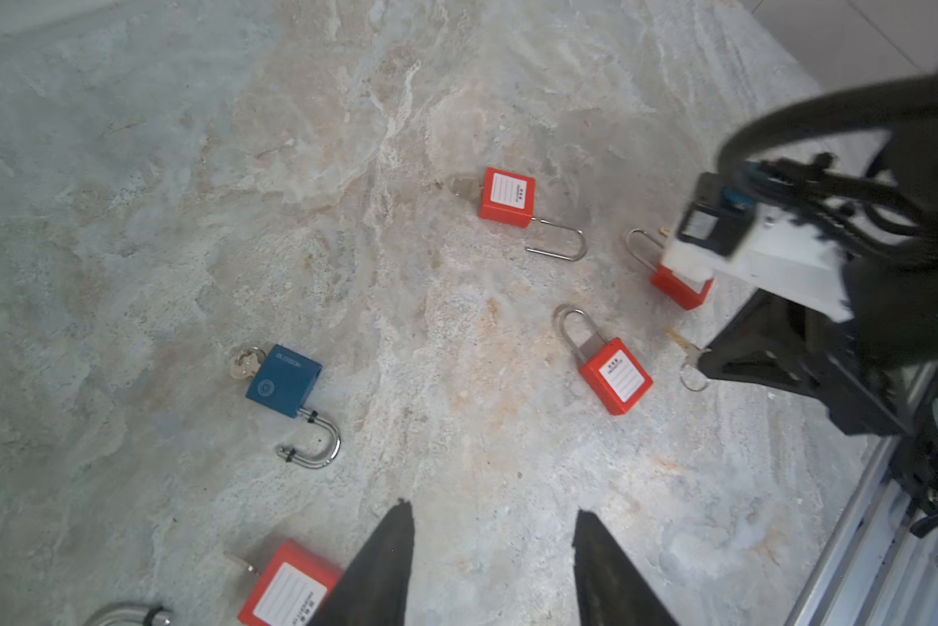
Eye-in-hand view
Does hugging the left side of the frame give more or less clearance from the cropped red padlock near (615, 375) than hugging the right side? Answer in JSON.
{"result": "more"}
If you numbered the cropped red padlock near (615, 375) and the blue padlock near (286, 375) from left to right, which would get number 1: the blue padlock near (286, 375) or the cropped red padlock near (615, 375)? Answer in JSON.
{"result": "the blue padlock"}
